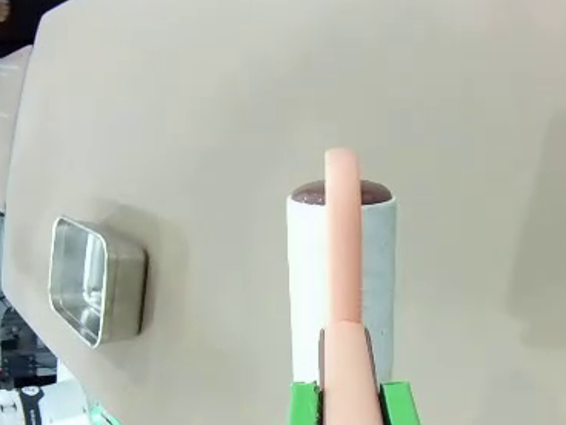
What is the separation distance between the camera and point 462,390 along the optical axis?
1.073ft

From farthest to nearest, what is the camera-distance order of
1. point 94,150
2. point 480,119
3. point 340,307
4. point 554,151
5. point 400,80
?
point 94,150 > point 400,80 > point 480,119 > point 554,151 > point 340,307

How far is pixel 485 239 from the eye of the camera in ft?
1.075

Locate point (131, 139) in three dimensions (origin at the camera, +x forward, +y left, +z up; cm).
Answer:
(67.7, 18.9, 9.3)

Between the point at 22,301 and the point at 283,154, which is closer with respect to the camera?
the point at 283,154

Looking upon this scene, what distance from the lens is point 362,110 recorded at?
1.342ft

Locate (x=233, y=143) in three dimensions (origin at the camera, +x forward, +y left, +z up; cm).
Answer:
(52.1, 4.8, 6.4)

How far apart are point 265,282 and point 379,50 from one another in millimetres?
212

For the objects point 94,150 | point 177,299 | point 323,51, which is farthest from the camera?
point 94,150

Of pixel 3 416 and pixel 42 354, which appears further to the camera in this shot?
pixel 42 354

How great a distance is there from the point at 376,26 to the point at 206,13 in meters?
0.246

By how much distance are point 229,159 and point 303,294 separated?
0.341m

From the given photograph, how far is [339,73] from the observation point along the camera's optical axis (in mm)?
431

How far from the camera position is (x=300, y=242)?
0.194 metres

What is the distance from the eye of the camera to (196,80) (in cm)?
58.1

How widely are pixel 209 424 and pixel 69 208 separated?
449 millimetres

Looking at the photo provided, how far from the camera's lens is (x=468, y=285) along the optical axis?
33.3 cm

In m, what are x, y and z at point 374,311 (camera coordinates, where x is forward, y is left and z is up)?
(0.186, -0.031, -0.034)

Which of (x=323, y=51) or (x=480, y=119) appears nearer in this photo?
(x=480, y=119)

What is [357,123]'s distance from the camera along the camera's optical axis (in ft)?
1.349

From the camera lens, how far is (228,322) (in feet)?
1.655

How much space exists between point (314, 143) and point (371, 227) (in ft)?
0.876

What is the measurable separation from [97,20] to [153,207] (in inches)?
15.37
